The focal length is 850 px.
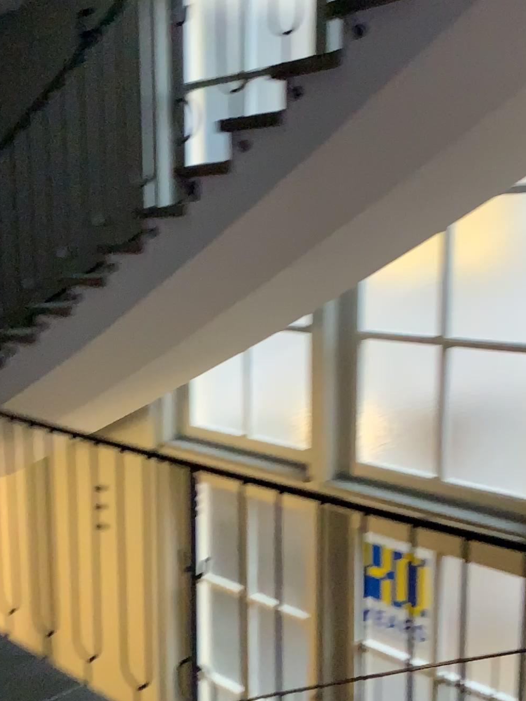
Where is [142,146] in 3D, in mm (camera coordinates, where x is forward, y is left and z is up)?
(3659, 519, 881)

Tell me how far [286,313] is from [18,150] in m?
1.61

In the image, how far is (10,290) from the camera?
4.46 metres

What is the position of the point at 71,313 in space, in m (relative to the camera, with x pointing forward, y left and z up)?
(4.23, 0.96, 0.18)

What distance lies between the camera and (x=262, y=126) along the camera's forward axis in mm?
3252

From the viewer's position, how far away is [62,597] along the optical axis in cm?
312

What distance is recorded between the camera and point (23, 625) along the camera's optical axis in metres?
3.39

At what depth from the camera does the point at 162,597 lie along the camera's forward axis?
2639 mm

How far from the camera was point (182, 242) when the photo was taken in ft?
11.9

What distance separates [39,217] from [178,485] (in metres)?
2.16

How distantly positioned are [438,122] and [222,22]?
94cm

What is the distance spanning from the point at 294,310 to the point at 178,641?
2.22 m

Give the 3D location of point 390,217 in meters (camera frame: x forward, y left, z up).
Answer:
(3.60, -0.54, 0.56)

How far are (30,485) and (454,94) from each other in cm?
209

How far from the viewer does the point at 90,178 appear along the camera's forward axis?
396 cm

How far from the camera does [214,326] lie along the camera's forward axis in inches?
169

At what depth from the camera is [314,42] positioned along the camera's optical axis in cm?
296
